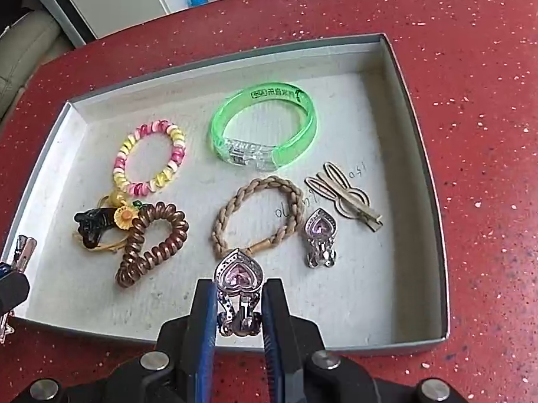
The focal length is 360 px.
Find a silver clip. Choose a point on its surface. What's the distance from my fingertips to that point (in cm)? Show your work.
Where the fingertips would meet: pixel (239, 301), depth ≈ 12.9 cm
Silver clip: pixel (238, 278), depth ≈ 12.8 cm
Ahead = object depth − fingertip depth = 12.8 − 12.9 = -0.1 cm
Right of the fingertips ≈ -0.1 cm
Down from the fingertips ≈ -0.9 cm
Straight-line distance = √(ahead² + right² + down²) = √((-0.1)² + (-0.1)² + (-0.9)²) = 0.9 cm
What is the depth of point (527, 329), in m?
0.14
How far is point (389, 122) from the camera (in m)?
0.22
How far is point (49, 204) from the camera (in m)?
0.29
